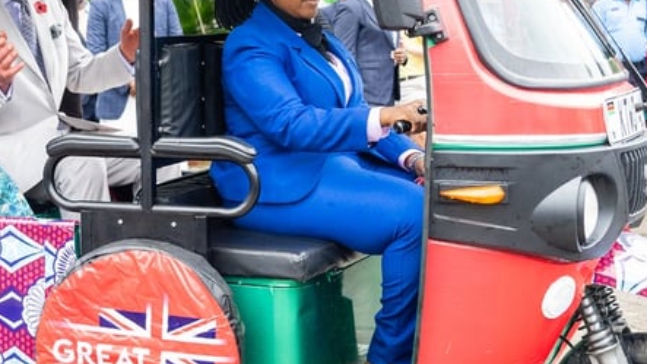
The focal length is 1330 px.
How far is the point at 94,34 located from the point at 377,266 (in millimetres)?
3551

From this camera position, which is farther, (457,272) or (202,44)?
(202,44)

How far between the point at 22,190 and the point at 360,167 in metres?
1.35

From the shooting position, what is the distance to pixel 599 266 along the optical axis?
415cm

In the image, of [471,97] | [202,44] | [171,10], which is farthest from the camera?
[171,10]

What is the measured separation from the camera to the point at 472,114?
12.7 feet

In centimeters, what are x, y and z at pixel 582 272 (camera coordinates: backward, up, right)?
(-404, -27, 77)

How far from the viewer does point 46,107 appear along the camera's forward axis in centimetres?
510

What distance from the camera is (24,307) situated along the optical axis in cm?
429

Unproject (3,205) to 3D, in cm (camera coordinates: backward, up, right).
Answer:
(-464, -8, -113)

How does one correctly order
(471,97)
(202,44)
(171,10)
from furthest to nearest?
(171,10), (202,44), (471,97)

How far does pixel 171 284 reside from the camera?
156 inches

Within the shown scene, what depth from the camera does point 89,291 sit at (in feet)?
13.3

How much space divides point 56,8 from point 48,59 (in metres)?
0.30

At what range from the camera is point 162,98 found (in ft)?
15.2

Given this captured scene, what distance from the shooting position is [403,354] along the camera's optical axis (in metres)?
4.23

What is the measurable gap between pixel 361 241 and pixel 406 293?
9.0 inches

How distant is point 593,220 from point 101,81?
240 cm

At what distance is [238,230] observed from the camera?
4.39m

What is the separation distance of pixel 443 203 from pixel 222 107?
4.14ft

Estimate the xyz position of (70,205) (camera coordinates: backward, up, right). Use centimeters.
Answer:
(-417, -7, -80)

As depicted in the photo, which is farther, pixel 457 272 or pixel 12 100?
pixel 12 100
